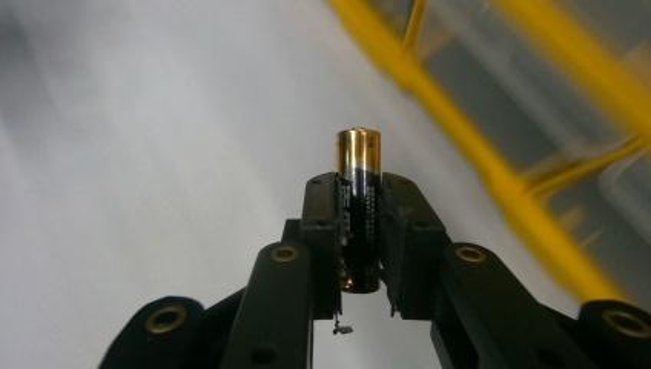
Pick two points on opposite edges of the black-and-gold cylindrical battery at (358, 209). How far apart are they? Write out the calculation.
Actual size ≈ 4.8 cm
Endpoints: (358, 128), (358, 292)
Size in pixels = 292 - 128 = 164 px
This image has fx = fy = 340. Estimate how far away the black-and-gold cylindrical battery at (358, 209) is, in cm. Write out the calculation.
Distance = focal length * actual size / size in pixels = 340 * 4.8 / 164 = 10.0 cm
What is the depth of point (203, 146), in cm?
24.9
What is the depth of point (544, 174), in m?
0.183
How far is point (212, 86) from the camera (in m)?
0.263
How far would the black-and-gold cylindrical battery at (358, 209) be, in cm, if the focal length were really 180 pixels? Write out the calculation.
Distance = focal length * actual size / size in pixels = 180 * 4.8 / 164 = 5.3 cm
